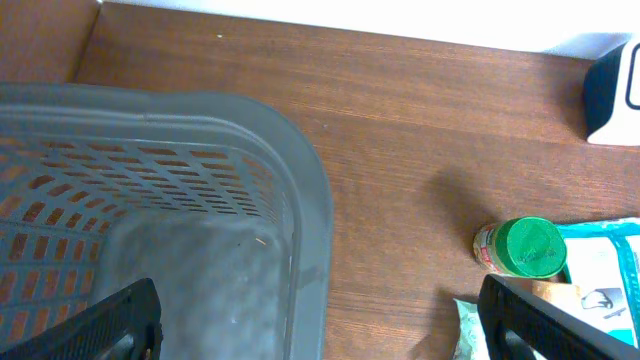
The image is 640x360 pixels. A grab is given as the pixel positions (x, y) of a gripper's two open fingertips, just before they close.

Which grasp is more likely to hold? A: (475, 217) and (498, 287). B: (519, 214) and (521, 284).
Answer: B

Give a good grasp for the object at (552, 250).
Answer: [[511, 211], [527, 285]]

